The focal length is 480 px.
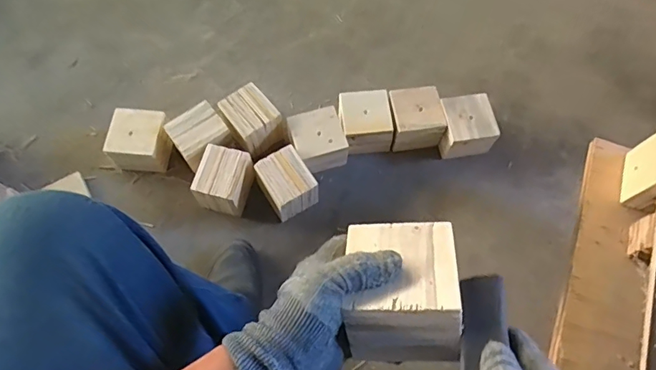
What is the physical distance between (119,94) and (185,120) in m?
0.227

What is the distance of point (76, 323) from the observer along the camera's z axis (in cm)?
35.0

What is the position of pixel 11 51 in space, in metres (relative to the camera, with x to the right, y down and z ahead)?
(-0.726, -0.304, 1.097)

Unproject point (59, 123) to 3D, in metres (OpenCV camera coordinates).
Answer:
(-0.582, -0.133, 1.038)

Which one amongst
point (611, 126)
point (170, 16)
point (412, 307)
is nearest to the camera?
point (412, 307)

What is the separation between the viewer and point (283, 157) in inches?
33.09

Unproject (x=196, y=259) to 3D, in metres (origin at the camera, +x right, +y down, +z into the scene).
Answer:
(-0.231, 0.130, 0.841)

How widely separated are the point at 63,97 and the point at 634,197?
45.23 inches

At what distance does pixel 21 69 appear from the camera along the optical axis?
110.6 centimetres

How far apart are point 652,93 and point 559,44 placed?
0.703 feet

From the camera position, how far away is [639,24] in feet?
3.571

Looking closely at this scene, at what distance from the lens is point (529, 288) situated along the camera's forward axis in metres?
0.837

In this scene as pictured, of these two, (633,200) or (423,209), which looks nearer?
(633,200)

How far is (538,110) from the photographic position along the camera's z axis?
100.5cm

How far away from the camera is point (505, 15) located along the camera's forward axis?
111.8 centimetres

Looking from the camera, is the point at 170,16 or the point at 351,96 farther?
the point at 170,16

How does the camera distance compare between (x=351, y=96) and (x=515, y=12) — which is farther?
(x=515, y=12)

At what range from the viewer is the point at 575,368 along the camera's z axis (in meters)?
0.649

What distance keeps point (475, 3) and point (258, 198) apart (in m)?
0.692

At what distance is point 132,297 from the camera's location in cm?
38.6

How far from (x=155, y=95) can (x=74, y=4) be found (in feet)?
1.243

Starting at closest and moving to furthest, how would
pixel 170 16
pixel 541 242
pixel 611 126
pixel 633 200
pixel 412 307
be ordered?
pixel 412 307 < pixel 633 200 < pixel 541 242 < pixel 611 126 < pixel 170 16

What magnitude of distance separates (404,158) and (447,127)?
0.343 ft
